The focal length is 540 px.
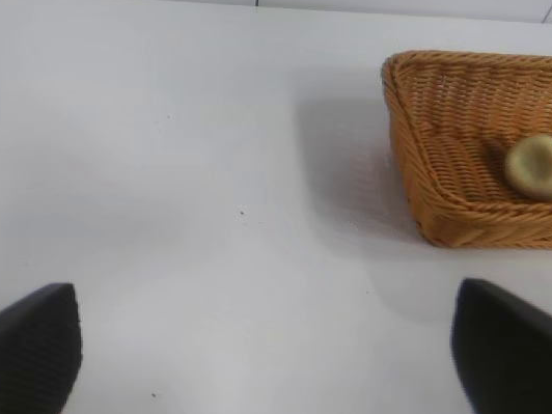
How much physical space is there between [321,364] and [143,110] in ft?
1.02

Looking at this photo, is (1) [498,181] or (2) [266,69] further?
(2) [266,69]

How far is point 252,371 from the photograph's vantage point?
37.7cm

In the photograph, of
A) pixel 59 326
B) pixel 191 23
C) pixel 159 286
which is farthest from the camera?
pixel 191 23

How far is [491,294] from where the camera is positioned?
110 millimetres

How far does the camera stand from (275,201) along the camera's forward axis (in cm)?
48.2

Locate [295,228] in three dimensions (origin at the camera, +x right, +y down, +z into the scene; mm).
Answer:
(17, 19, 464)

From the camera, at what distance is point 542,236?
430 mm

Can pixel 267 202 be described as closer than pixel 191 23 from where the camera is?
Yes

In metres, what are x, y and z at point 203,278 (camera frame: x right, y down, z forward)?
(-0.057, 0.057, 0.423)

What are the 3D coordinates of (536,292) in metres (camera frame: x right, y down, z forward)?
(0.214, 0.070, 0.445)

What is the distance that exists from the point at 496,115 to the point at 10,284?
46.6 centimetres

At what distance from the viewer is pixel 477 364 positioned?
0.11 metres

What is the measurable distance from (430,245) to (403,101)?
0.13 meters

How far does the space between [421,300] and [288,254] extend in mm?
112

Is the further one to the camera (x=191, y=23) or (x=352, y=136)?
(x=191, y=23)

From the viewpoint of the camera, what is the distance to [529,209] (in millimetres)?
391

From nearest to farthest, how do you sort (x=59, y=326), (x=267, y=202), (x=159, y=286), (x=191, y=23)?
(x=59, y=326)
(x=159, y=286)
(x=267, y=202)
(x=191, y=23)

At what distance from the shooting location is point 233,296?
0.41 m

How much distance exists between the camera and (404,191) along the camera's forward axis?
1.658 ft

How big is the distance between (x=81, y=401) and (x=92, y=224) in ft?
0.49

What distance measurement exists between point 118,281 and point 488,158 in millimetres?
358

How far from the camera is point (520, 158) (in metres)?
0.49
